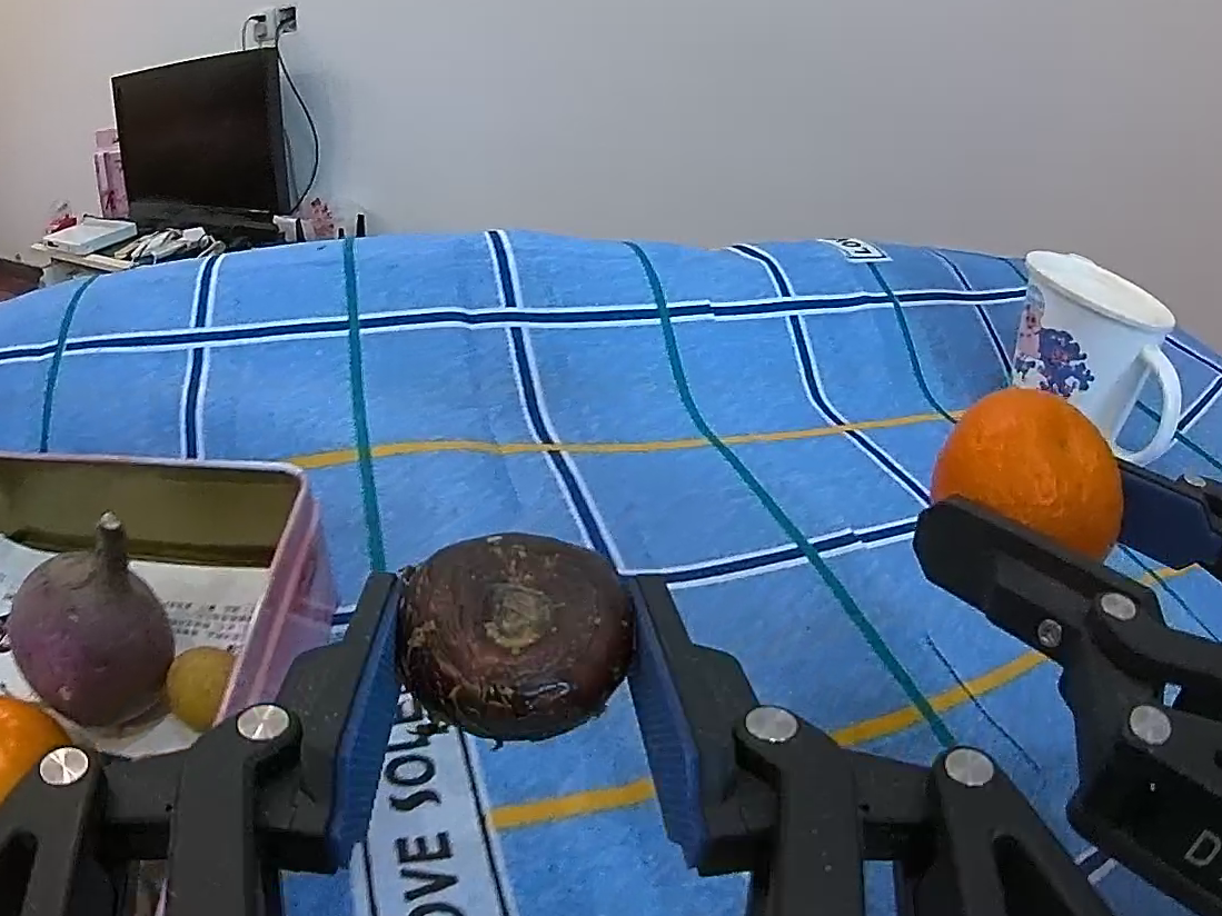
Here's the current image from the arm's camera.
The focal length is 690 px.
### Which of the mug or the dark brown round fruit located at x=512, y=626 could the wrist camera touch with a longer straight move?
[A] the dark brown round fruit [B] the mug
[B]

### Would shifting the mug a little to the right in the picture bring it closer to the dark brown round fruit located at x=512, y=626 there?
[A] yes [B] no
[B]

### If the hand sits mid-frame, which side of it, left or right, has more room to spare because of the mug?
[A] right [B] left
[B]

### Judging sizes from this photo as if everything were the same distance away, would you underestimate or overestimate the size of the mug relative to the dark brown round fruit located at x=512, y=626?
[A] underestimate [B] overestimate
[A]

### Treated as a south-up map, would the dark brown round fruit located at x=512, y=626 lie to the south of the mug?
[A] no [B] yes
[A]

